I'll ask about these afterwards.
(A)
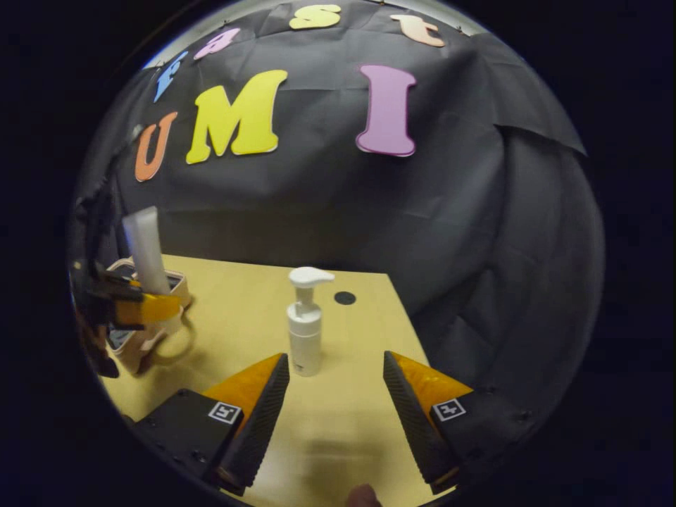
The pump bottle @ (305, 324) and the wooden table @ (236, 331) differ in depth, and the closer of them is the pump bottle.
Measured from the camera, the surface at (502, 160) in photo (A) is 63.0cm away.
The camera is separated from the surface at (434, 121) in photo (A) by 58.0cm.
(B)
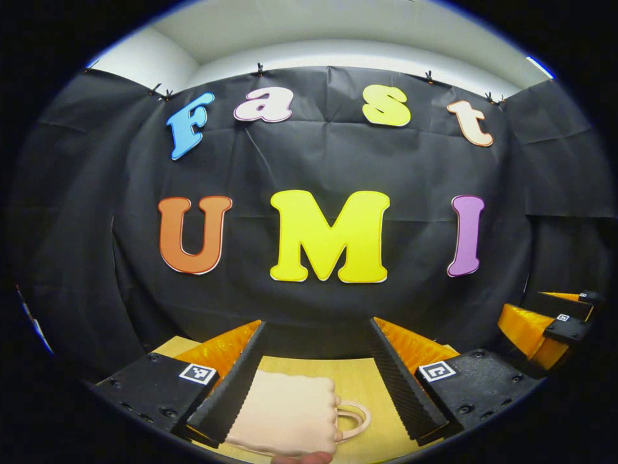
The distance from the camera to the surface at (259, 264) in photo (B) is 57.3cm.
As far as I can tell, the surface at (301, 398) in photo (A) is 28.3cm from the camera.
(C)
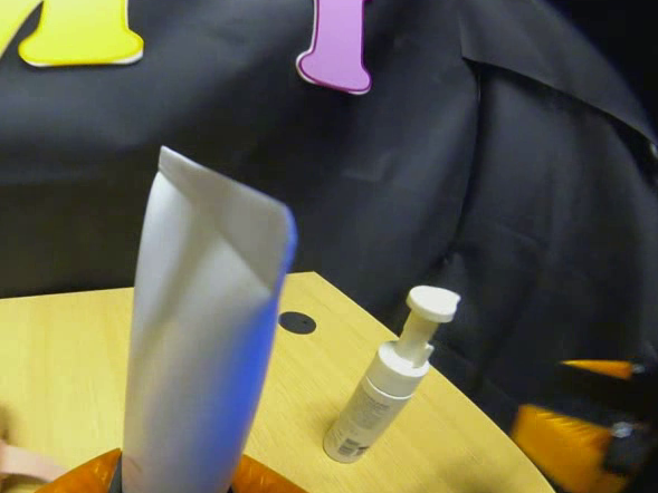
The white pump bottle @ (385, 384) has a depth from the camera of 23.3cm.
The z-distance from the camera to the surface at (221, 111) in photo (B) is 61.1cm.
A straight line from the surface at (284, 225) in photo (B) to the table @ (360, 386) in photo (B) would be 59.1cm long.
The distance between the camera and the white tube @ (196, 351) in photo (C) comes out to 6.7cm.
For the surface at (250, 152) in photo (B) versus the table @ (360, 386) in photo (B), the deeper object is the surface at (250, 152) in photo (B).
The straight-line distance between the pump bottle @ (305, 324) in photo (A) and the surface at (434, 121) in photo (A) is 74.7cm.
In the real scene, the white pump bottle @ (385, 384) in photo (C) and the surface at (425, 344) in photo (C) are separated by 4.2cm, point to point.
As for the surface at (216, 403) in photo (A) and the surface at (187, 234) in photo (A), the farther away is the surface at (187, 234) in photo (A).
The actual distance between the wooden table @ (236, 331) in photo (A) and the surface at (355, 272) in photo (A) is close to 42.4cm.
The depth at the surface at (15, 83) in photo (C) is 23.7cm.
